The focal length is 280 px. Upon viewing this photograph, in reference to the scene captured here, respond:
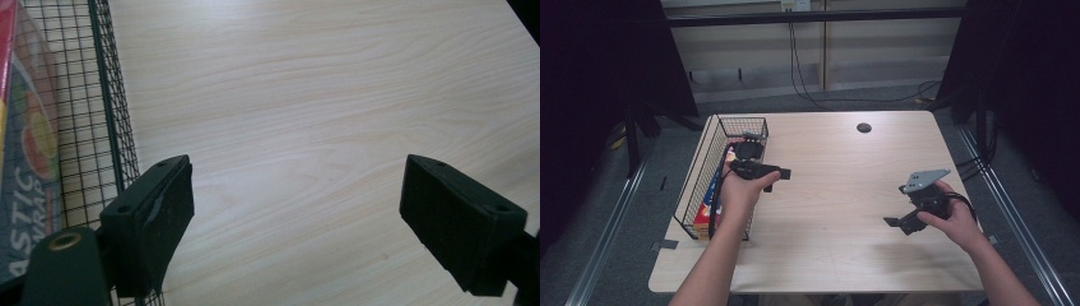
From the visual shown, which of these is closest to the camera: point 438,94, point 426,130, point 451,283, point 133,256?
point 133,256

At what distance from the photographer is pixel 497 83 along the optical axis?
0.37 m

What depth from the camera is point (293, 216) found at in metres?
0.24

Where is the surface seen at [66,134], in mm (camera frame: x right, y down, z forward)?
(-167, -15, 226)

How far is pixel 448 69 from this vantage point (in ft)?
1.16

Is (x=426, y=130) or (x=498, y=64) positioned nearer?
(x=426, y=130)

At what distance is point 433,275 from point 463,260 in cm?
22.8

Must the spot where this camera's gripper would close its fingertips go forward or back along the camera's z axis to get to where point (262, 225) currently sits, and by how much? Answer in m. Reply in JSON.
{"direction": "forward", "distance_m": 0.122}

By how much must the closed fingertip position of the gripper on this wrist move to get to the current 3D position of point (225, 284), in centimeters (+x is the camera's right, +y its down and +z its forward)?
(-4.4, 9.5, 10.1)

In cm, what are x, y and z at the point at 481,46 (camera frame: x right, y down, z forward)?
(29.5, -14.9, 38.4)

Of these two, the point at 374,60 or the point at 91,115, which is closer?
the point at 91,115

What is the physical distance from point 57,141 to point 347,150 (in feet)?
0.83

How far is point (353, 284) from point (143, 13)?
1.073 ft

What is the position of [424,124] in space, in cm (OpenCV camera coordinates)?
(17.6, -3.3, 31.4)

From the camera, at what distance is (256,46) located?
29.6cm

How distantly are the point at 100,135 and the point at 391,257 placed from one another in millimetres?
278

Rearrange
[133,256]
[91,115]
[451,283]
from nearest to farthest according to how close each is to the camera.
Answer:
[133,256], [91,115], [451,283]

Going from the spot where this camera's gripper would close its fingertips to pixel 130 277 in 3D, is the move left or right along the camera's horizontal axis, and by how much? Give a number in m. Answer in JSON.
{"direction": "left", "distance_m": 0.044}

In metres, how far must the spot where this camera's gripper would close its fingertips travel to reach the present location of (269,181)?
0.14

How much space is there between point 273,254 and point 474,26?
0.43 meters

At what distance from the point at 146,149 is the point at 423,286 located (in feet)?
0.90

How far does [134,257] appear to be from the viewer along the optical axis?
6.6cm

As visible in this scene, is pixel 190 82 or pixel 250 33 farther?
pixel 250 33

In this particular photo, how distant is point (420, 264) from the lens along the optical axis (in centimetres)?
25.6

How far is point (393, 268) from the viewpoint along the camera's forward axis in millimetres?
249

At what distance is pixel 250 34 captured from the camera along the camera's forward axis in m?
0.30

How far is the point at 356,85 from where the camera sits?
30.8 centimetres
